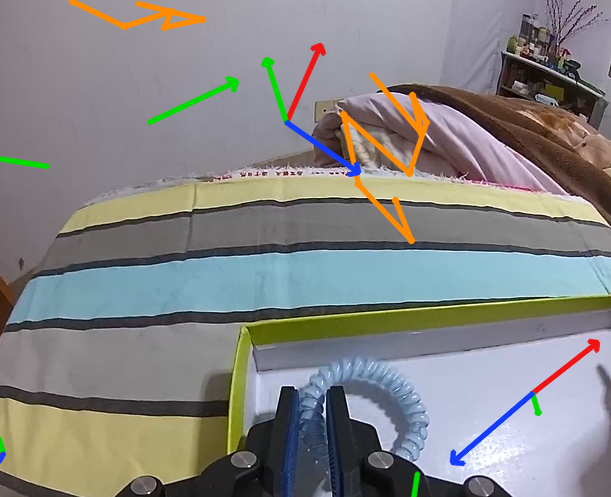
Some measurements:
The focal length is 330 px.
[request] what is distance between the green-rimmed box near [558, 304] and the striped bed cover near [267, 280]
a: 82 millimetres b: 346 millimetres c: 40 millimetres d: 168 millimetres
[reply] d
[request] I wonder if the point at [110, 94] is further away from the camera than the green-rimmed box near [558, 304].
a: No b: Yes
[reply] b
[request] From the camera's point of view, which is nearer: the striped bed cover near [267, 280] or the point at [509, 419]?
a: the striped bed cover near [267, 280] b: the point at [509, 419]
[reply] b
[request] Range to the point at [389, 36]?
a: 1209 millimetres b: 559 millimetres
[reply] a
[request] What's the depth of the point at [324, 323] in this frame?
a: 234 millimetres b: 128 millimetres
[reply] b
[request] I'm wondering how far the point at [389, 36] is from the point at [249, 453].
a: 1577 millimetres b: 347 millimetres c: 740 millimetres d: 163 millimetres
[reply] a
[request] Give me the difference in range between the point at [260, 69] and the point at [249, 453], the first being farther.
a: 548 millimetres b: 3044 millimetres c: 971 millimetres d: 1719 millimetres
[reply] c
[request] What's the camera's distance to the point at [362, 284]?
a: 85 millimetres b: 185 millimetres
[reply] b
